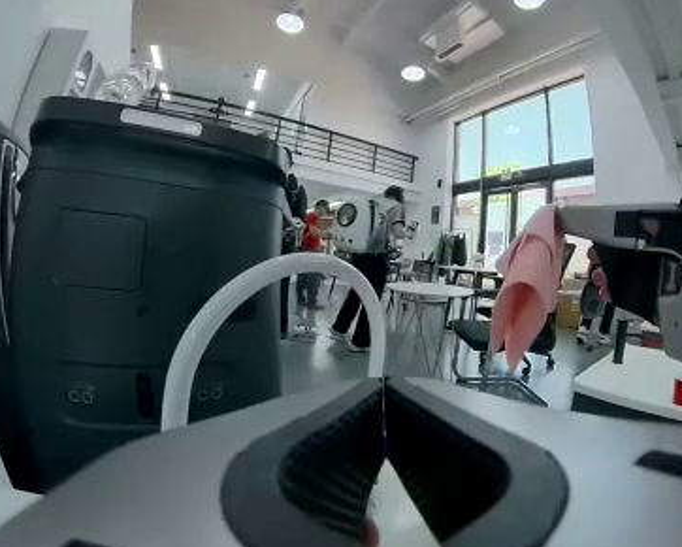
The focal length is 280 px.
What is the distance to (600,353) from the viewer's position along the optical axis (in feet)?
6.86

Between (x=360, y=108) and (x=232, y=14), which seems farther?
(x=360, y=108)

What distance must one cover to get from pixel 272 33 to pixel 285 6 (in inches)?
22.06

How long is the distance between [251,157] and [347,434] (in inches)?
19.24

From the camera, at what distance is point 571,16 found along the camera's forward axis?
2393mm

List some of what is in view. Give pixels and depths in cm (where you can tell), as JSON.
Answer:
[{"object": "faucet", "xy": [274, 274], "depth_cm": 18.3}, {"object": "towel", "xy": [532, 293]}]

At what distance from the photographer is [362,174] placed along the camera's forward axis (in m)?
5.93

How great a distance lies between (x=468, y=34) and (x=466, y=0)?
734mm

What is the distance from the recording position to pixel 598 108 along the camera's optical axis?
2756 mm

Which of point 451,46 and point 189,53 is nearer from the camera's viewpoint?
point 451,46

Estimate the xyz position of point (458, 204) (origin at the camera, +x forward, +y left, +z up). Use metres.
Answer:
(5.606, -2.508, 1.442)

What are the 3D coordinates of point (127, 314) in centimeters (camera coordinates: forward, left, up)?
(42.6, 35.4, -7.5)

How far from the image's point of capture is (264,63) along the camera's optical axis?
4477mm

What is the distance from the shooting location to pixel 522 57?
330.6 cm

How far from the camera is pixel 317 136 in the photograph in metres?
5.44

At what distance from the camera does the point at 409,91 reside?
5654mm

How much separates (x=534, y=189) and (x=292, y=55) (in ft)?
17.07

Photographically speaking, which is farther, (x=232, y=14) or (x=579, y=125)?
(x=232, y=14)
